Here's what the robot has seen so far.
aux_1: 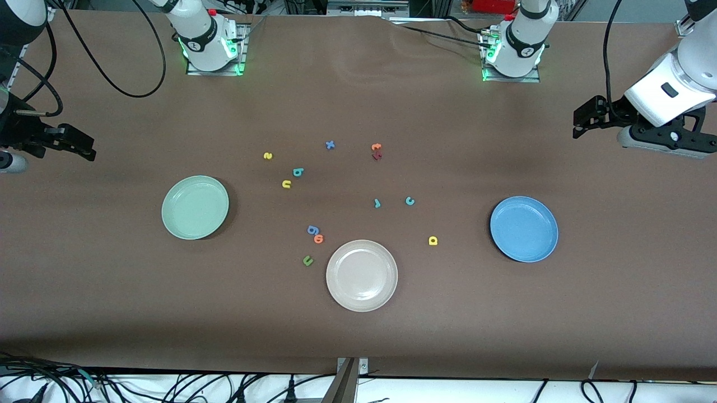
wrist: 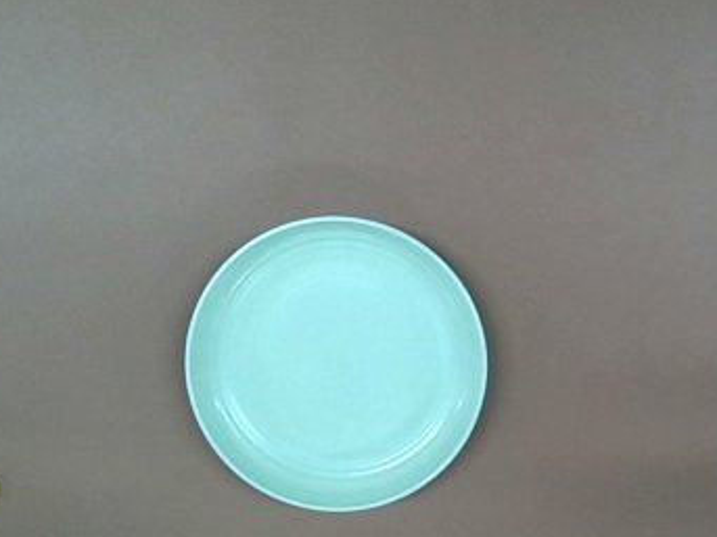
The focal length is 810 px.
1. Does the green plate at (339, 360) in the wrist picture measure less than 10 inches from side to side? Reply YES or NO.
YES
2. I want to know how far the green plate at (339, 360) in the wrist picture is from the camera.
21.8 inches
